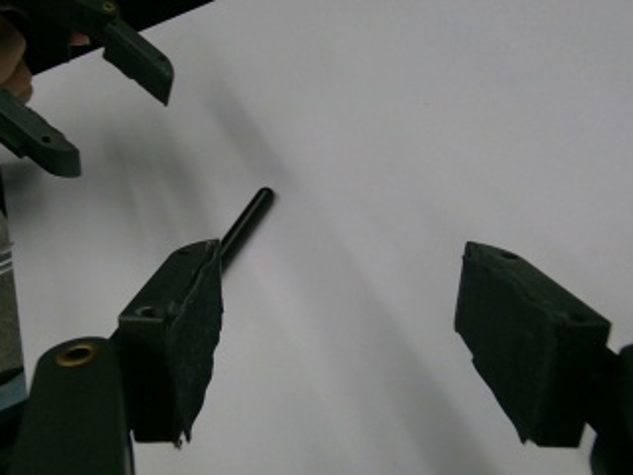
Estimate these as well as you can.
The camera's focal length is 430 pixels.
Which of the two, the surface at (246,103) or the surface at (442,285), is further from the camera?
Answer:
surface at (246,103)
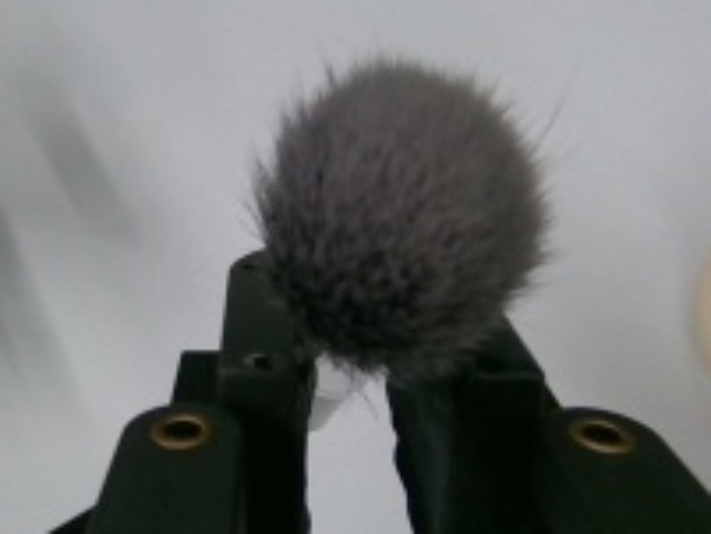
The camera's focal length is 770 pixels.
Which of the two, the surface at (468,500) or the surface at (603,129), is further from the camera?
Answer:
surface at (603,129)
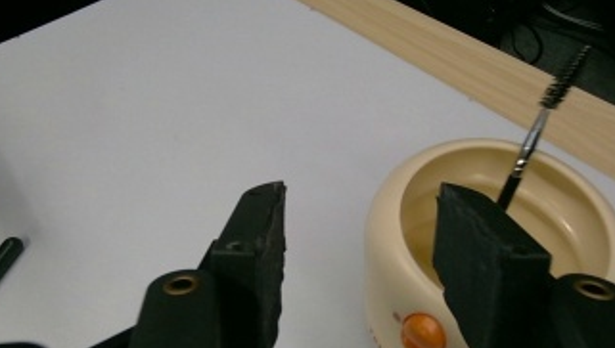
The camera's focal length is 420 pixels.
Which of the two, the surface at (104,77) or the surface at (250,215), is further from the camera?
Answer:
surface at (104,77)
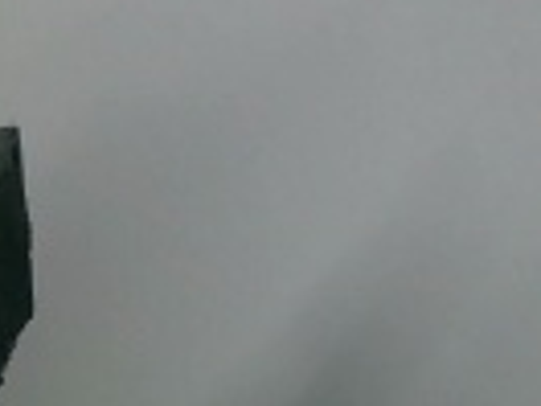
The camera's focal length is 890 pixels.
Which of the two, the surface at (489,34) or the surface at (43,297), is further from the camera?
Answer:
surface at (489,34)
